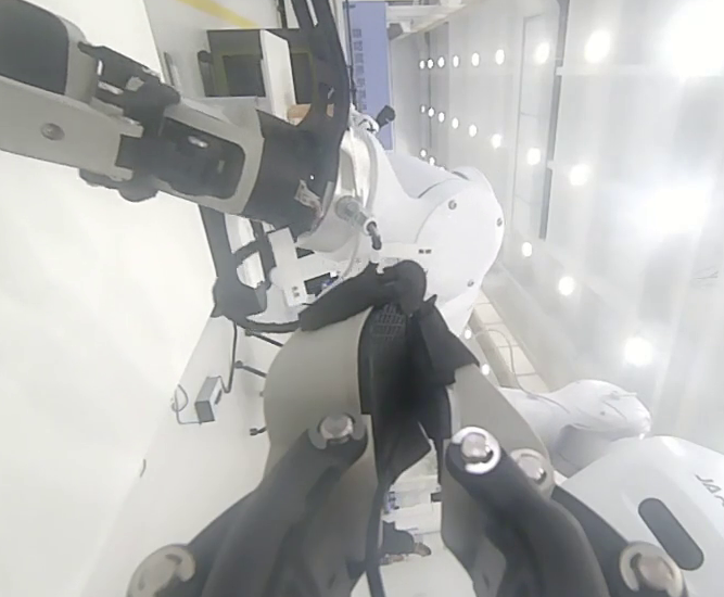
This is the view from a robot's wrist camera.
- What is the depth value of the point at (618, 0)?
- Roughly 4.94 m
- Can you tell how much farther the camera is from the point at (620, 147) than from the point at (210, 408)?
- Roughly 2.39 m
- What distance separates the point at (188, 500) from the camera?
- Roughly 2.36 m
